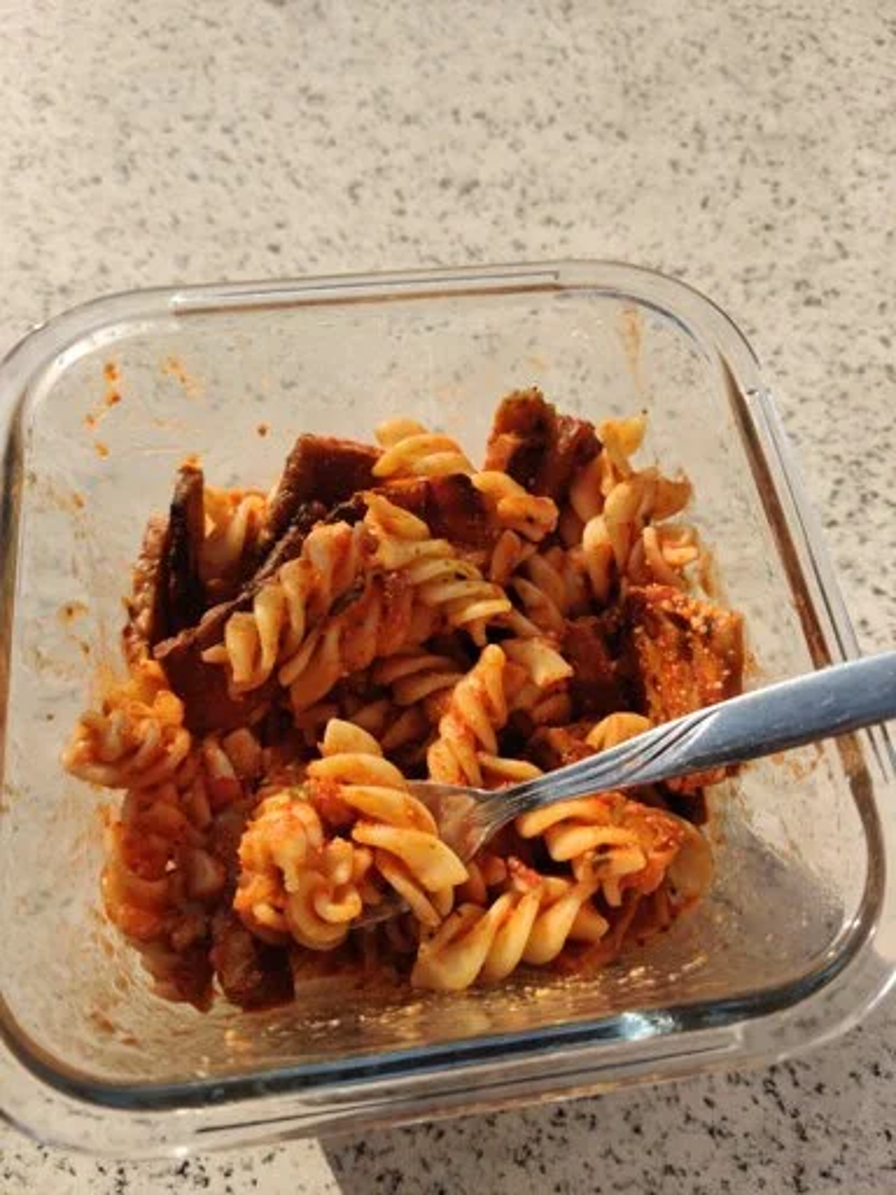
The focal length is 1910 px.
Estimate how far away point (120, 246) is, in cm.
38.9
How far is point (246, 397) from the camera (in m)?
0.33
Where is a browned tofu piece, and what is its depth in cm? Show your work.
Location: (682, 657)
Endpoints: (666, 586), (712, 783)
Apparent span = √((712 - 666)² + (783 - 586)²) = 202 px
Actual span ≈ 3.1 cm
Depth = focal length · actual span / apparent span = 1910 · 3.1 / 202 = 29.3 cm
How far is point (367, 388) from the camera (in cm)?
33.4
